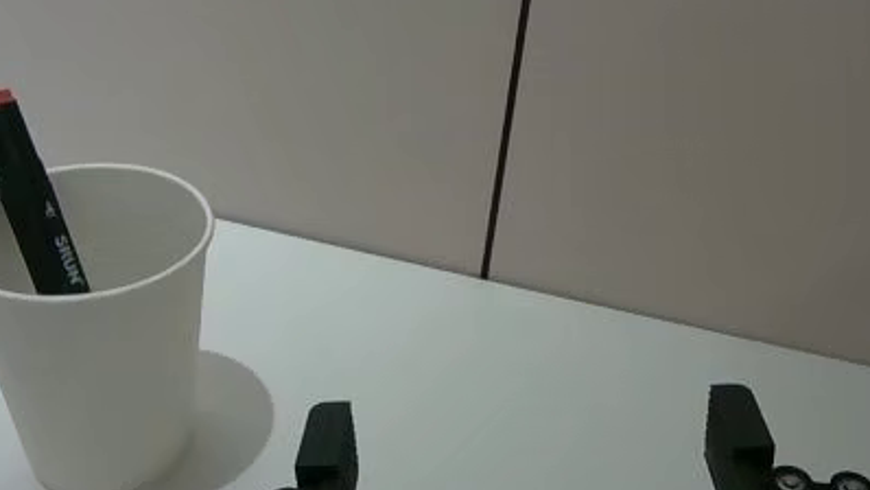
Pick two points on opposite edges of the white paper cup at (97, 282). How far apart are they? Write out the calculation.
True span ~ 13.1 cm
Edge pixels: (51, 172), (173, 464)
Span in the image = sqrt((173 - 51)**2 + (464 - 172)**2) = 316 px
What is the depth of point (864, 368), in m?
0.483
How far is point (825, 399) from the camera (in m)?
0.461
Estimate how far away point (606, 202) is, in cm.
46.5
